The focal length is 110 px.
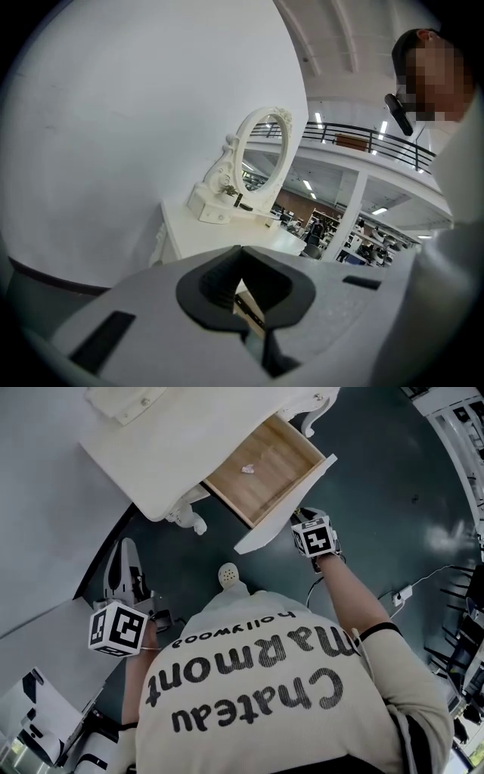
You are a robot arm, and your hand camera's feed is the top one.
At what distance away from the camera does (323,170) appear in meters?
3.389

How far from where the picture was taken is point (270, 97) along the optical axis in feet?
2.080

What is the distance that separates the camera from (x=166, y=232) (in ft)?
1.249

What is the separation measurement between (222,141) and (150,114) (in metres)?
0.343

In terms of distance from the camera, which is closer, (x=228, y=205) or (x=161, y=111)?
(x=161, y=111)

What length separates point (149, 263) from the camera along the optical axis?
0.420 m

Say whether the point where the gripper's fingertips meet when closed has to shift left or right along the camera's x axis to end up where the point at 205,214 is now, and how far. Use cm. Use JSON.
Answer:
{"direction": "left", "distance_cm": 15.4}

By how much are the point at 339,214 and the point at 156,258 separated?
25.399 feet

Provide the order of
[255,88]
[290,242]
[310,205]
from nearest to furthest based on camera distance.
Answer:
[255,88] → [290,242] → [310,205]

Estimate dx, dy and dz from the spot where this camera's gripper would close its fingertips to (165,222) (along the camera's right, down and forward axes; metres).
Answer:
(-0.260, 0.053, 0.224)

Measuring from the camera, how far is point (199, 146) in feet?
1.573

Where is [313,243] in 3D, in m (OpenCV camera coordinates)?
(2.044, 1.501, 2.748)

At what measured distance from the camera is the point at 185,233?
31.7cm

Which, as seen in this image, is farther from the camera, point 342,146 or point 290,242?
point 342,146

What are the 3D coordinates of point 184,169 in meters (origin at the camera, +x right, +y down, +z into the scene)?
(-0.254, -0.095, 0.471)

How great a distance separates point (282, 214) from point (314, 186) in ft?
8.433

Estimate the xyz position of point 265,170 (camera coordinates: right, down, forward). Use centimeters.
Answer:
(22.0, -17.9, 100.1)

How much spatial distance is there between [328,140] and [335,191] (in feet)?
8.499

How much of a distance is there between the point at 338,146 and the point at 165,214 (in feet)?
11.773

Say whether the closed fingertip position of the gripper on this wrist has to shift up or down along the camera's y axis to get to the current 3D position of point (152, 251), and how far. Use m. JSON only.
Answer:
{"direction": "down", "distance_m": 0.260}

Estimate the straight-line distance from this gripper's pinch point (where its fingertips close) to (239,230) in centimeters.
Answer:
45.7

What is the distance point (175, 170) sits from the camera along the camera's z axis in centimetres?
44.6

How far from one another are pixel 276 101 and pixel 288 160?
0.505 metres

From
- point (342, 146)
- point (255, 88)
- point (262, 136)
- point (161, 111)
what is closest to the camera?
point (161, 111)

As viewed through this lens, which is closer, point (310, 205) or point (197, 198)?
point (197, 198)

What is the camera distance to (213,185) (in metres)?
0.556

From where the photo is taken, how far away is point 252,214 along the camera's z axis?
87.4 centimetres
